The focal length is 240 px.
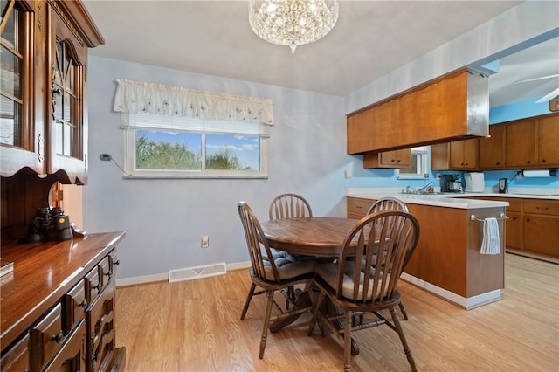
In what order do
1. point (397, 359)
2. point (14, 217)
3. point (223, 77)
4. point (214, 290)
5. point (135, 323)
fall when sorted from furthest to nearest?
point (223, 77), point (214, 290), point (135, 323), point (397, 359), point (14, 217)

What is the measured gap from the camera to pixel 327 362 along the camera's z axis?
4.69 ft

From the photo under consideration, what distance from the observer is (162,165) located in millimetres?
2693

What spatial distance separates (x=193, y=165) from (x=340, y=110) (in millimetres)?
2236

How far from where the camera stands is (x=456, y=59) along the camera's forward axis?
2.11 meters

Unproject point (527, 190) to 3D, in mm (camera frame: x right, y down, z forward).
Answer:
(4016, 78, 3867)

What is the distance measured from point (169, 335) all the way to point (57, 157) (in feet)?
4.41

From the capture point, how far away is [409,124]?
2.62 m

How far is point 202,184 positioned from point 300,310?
177 centimetres

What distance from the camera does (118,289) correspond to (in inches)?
94.2

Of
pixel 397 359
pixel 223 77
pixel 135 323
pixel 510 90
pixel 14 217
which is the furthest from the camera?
pixel 510 90

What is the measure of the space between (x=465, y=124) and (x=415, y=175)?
6.93ft

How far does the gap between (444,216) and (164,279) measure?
2.89 metres

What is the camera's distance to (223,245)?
287 centimetres

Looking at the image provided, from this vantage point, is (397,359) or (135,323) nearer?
(397,359)

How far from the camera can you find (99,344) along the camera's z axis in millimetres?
1074

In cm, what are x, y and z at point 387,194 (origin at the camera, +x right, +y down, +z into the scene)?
(161, 12, 356)

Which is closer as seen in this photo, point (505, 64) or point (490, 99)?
point (505, 64)

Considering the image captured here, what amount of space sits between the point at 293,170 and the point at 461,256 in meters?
2.00

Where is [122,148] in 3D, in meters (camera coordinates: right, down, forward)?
(-1.63, -0.39, 2.48)

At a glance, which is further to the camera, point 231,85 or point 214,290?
point 231,85

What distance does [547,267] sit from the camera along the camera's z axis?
2990 millimetres

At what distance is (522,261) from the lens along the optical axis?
324 centimetres
